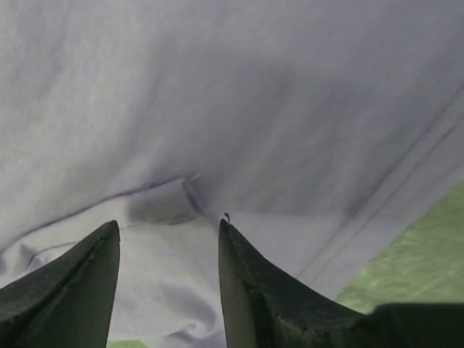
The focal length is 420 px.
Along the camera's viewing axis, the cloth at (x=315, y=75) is 5.0 inches out.
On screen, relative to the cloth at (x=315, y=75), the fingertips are lower.
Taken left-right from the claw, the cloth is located 1.8 inches to the right.
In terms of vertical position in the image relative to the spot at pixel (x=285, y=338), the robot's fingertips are further up.
